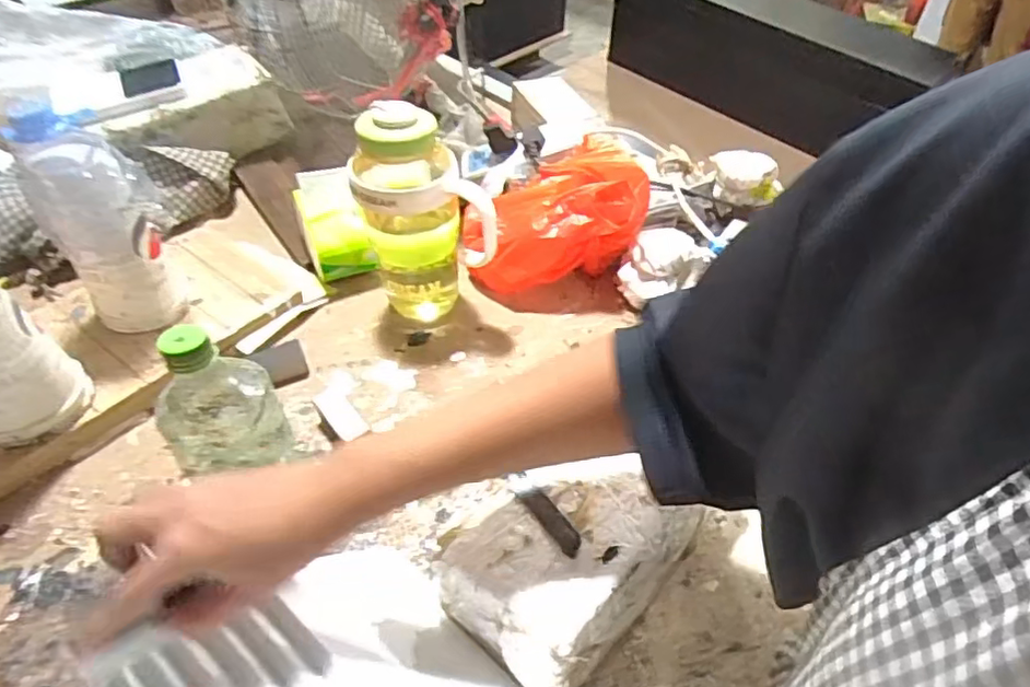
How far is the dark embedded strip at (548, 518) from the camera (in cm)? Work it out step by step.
Edges: (522, 491), (577, 555)
Physical span ≈ 6.0 cm
Span in pixels = √((577 − 522)² + (555 − 491)²) = 84 px
Focal length ≈ 660 px
Depth = focal length × physical span / span in pixels = 660 × 6.0 / 84 = 47.1 cm
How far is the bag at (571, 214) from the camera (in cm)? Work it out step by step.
Edges: (482, 287), (642, 166)
Physical span ≈ 23.6 cm
Span in pixels = √((642 − 482)² + (287 − 166)²) = 201 px
Depth = focal length × physical span / span in pixels = 660 × 23.6 / 201 = 77.5 cm
